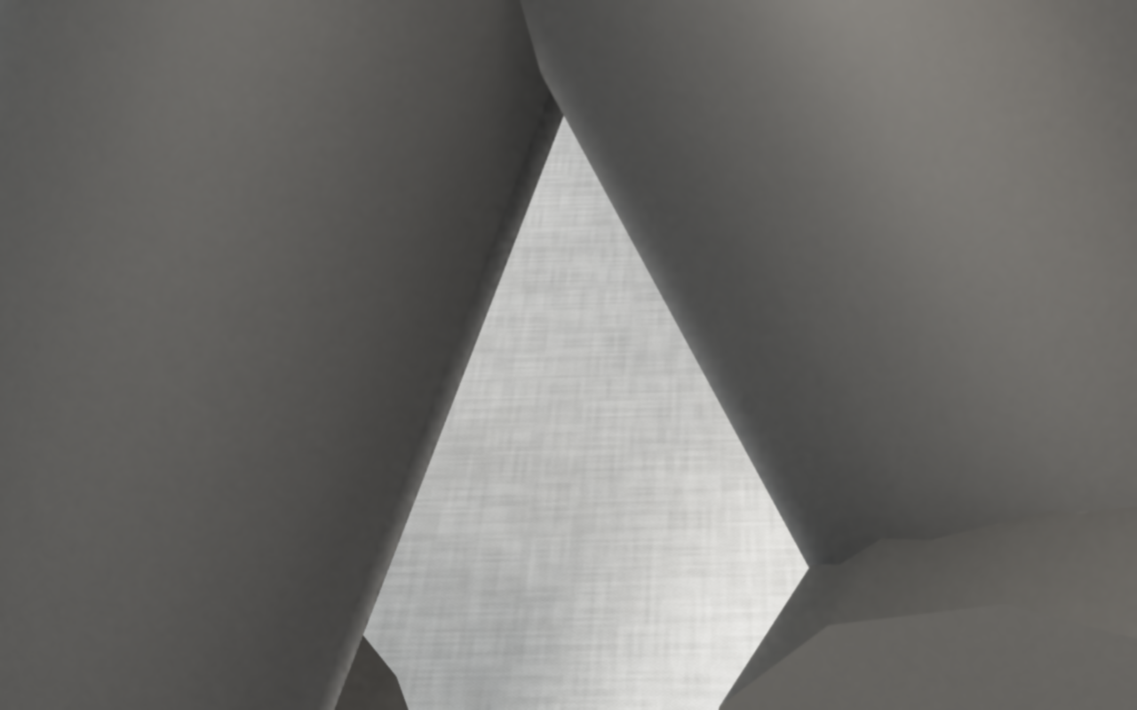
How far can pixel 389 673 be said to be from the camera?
0.371 m

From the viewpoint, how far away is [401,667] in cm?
58.7

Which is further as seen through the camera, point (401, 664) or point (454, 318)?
point (401, 664)

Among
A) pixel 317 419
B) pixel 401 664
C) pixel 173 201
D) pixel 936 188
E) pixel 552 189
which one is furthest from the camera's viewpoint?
pixel 552 189

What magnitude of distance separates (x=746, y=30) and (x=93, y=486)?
10.5 cm

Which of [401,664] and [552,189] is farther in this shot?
[552,189]

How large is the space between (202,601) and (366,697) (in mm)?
85

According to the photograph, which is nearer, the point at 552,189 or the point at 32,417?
the point at 32,417

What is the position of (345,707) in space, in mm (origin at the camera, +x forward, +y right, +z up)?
(362, -37, -59)

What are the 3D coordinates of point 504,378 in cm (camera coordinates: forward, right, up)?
(70.4, -2.1, -0.8)

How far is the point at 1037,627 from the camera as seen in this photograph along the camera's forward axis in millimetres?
230

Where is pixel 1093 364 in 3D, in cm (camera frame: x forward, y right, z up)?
(23.9, 5.8, -0.1)

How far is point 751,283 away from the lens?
0.246 metres

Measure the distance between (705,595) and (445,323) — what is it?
0.337 m

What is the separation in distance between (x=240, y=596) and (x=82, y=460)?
0.030 metres

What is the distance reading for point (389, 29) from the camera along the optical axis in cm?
24.4

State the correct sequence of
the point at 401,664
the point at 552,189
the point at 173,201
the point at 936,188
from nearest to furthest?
the point at 936,188 < the point at 173,201 < the point at 401,664 < the point at 552,189

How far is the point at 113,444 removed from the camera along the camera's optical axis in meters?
0.272

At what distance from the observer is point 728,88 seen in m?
0.233

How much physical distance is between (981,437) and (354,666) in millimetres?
155

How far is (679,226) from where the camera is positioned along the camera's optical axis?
9.80 inches

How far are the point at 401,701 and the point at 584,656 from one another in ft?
0.710

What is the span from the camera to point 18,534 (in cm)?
28.1
